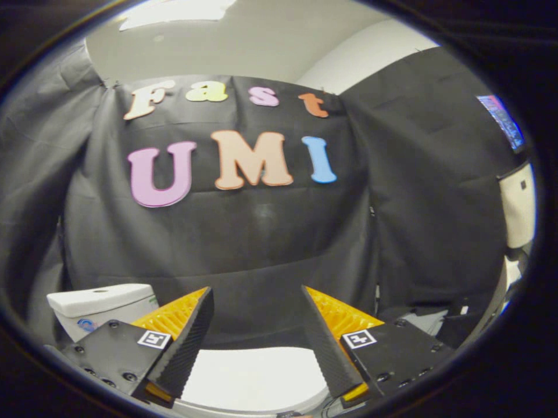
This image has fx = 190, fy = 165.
Is the black cloth wall near (x=263, y=244) out past 200 cm from the camera?
Answer:
No
How far does pixel (x=254, y=232) lie from the point of view of this shot? Tell me briefly.
Answer:
72.9 cm or so.
Based on this photo, what's the distance between pixel (x=254, y=232) and the black cloth wall near (x=263, y=244)? Tell me briefly.
Answer:
~6.4 cm
Find the distance between pixel (x=312, y=271) and pixel (x=137, y=246). Tell me briefly.
Answer:
Best guess: 74.4 cm.
distance camera pixel (x=255, y=122)
Tell me briefly.
Answer:
Roughly 80.8 cm.
In this picture, how far from the camera is pixel (x=142, y=143)? Tell me briefly.
Answer:
60.9 cm.
